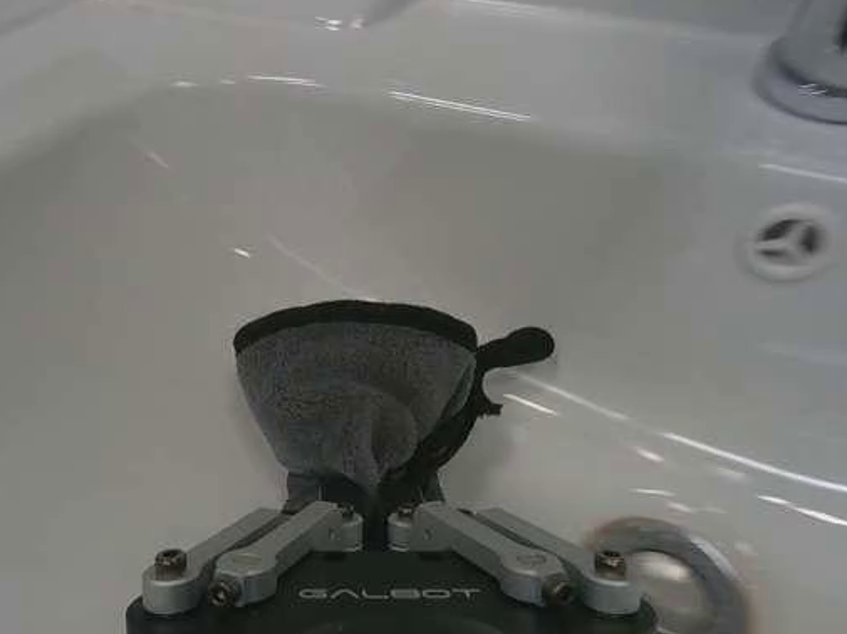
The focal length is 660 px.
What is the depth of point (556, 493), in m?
0.274
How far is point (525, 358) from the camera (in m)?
0.287
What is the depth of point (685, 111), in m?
0.251
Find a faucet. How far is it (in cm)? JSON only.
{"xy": [821, 71], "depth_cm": 24.1}
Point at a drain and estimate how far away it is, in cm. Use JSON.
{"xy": [790, 242], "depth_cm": 23.3}
